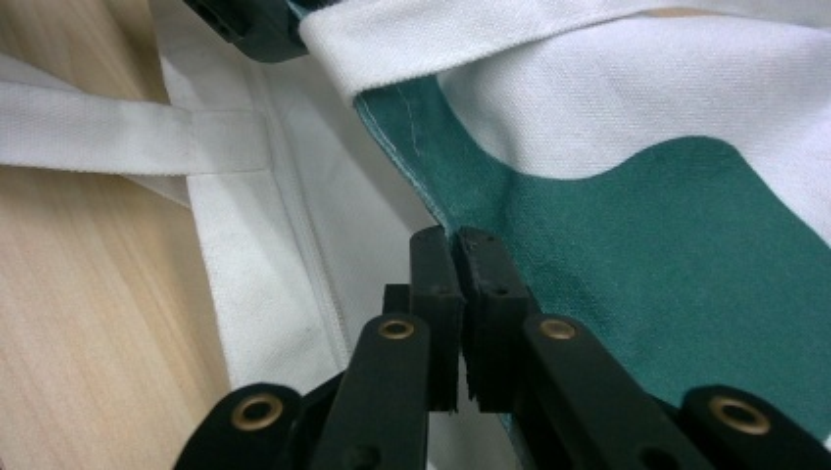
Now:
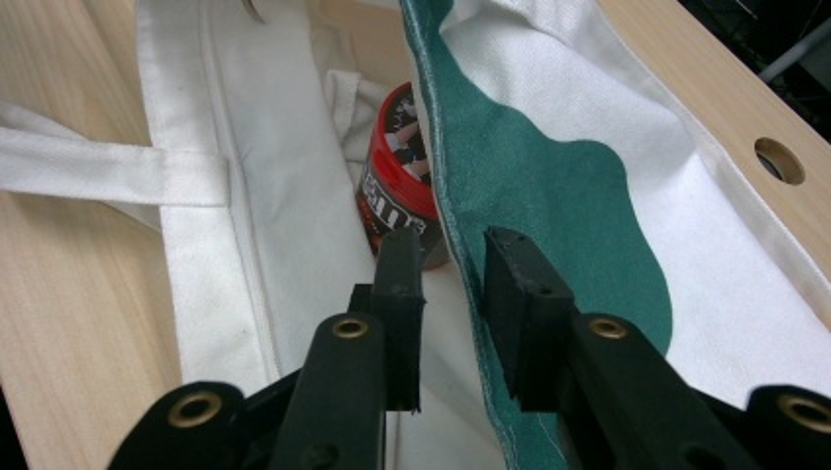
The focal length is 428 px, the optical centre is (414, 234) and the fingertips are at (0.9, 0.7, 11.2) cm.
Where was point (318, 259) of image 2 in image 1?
[387, 231]
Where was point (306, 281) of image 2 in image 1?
[377, 259]
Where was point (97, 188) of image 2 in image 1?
[104, 157]
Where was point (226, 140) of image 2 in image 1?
[261, 95]
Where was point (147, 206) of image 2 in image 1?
[171, 177]
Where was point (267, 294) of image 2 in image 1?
[332, 278]
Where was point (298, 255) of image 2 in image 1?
[364, 224]
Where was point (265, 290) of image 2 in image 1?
[329, 273]
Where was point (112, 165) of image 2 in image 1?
[124, 127]
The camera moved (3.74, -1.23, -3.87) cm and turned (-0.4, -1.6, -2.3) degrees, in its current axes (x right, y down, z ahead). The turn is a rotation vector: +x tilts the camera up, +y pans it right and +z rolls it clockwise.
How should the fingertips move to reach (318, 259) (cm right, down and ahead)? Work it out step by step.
Same point in image 1: (387, 231)
Lens distortion: small
With the camera's turn undone = (387, 231) rotated by (0.4, 1.6, 2.3) degrees = (399, 227)
Shift in x = 399 - 318 = 81 px
Pixels from centre = 399 - 414 = -15 px
Depth = (focal length · move right - pixels from centre · move ahead) / shift = (428 · 3.74 - (-15) · (-3.87)) / 81 = (1600.72 - 58.05) / 81 = 1542.67 / 81 = 19.0 cm
Right of the camera = (x - centre x) · depth / focal length = (318 - 414) · 19.0 / 428 = -4.3 cm
Down from the camera = (y - centre y) · depth / focal length = (259 - 234) · 19.0 / 428 = 1.1 cm
From the fingertips = (right, down, depth) - fingertips = (-4.3, 1.1, 19.0) - (0.9, 0.7, 11.2) = (-5.2, 0.4, 7.8) cm
Would closing now pinch that exact spot? no
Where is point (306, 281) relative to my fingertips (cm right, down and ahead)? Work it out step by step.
Same point in image 1: (377, 259)
Lens distortion: small
With the camera's turn undone = (377, 259) rotated by (0.4, 1.6, 2.3) degrees = (388, 255)
Shift in x = 388 - 306 = 82 px
Pixels from centre = 388 - 414 = -26 px
Depth = (focal length · move right - pixels from centre · move ahead) / shift = (428 · 3.74 - (-26) · (-3.87)) / 82 = (1600.72 - 100.62) / 82 = 1500.1 / 82 = 18.3 cm
Right of the camera = (x - centre x) · depth / focal length = (306 - 414) · 18.3 / 428 = -4.6 cm
Down from the camera = (y - centre y) · depth / focal length = (281 - 234) · 18.3 / 428 = 2.0 cm
From the fingertips = (right, down, depth) - fingertips = (-4.6, 2.0, 18.3) - (0.9, 0.7, 11.2) = (-5.5, 1.3, 7.1) cm
Would closing now pinch that exact spot? no
